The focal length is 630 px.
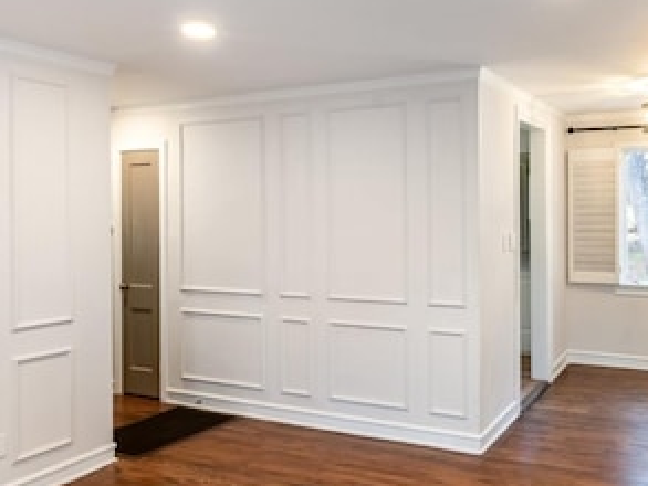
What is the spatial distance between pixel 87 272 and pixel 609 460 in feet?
11.0

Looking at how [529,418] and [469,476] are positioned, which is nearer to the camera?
[469,476]

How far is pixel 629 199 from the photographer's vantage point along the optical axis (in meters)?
5.66

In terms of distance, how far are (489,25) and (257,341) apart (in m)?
2.98

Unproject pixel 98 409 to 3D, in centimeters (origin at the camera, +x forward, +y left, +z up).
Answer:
(418, 132, -100)

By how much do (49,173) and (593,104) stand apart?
13.7 ft

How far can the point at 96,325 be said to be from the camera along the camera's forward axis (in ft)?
13.6

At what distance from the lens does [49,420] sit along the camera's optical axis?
390cm

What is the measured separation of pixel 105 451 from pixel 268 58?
2.60 m

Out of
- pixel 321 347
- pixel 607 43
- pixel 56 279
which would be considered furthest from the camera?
pixel 321 347

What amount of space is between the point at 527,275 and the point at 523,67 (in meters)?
3.14

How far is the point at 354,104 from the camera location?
437cm

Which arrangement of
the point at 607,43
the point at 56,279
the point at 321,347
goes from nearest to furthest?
the point at 607,43, the point at 56,279, the point at 321,347

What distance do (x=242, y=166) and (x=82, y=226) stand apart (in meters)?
1.29

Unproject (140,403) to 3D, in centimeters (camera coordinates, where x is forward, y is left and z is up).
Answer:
(556, 144, -129)

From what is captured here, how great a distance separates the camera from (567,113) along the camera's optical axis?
18.7 ft

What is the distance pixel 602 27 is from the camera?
293 centimetres

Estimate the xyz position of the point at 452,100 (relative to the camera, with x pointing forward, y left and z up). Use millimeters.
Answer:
(3990, -851, 933)

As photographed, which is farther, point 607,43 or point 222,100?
point 222,100

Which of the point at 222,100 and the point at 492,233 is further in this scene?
the point at 222,100

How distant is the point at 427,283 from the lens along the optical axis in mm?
4153

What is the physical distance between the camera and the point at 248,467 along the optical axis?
13.2 ft

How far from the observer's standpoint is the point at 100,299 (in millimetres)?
4179
